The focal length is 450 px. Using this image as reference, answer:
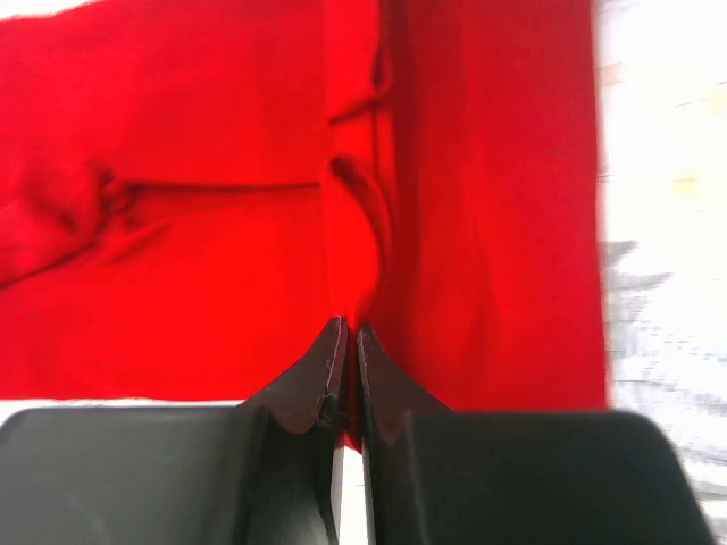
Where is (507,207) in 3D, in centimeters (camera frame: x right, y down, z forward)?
(6.6, -3.0, 19.1)

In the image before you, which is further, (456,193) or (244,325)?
(244,325)

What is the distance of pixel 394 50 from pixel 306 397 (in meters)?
0.17

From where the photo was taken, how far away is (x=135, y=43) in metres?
0.25

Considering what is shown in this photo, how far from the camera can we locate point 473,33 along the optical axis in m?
0.19

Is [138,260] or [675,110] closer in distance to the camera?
[675,110]

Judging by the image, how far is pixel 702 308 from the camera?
179mm

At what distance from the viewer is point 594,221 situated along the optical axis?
185 mm

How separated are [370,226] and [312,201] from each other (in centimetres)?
5.6

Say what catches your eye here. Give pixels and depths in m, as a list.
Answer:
- bright red t-shirt [206, 261]: 0.233 m

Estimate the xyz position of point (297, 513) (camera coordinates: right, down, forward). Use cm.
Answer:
(-0.7, 2.7, 5.1)

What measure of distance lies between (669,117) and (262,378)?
215mm

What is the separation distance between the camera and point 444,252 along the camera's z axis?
0.20m

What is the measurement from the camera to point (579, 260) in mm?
186

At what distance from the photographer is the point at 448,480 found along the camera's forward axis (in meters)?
0.03

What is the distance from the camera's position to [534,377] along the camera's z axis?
0.19m

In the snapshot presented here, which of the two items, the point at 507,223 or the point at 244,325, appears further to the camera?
the point at 244,325

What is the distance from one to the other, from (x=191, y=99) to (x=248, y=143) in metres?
0.04
